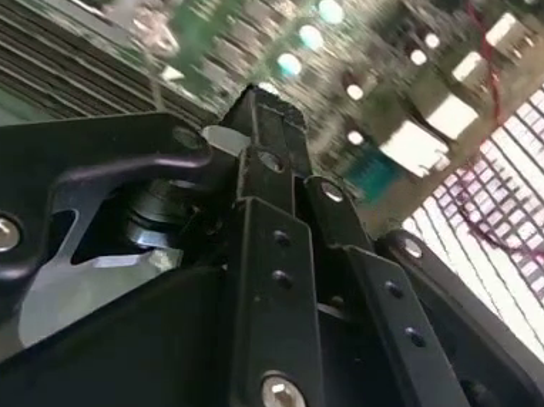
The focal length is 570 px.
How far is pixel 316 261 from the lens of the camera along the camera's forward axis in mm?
113

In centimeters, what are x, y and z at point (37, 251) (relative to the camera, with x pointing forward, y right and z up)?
(7.2, -3.0, -0.6)

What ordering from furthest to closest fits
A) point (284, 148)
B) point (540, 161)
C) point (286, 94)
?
1. point (286, 94)
2. point (540, 161)
3. point (284, 148)

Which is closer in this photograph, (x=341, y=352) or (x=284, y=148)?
(x=341, y=352)

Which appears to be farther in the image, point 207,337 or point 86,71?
point 86,71

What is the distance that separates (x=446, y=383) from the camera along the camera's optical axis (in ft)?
0.274

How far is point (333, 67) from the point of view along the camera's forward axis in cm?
23.8

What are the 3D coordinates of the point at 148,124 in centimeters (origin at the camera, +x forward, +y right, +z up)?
(11.0, -2.5, 1.6)

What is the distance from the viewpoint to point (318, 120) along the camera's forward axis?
0.253 metres

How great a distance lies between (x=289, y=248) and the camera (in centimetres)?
9.6

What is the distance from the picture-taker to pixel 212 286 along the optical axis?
88 millimetres

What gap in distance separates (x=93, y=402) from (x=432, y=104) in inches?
7.63

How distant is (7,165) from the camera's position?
81 mm

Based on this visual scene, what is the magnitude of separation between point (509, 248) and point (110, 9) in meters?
0.166

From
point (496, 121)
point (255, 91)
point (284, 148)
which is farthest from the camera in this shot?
point (496, 121)

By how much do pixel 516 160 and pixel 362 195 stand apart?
0.079 meters

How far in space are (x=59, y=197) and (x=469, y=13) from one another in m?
0.193

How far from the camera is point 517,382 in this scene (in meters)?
0.101

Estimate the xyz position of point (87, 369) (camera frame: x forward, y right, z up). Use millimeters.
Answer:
(66, -21, -19)

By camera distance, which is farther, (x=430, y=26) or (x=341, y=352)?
(x=430, y=26)

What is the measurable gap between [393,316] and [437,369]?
10 mm

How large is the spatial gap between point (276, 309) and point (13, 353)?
3.5cm

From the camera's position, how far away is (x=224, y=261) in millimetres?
96
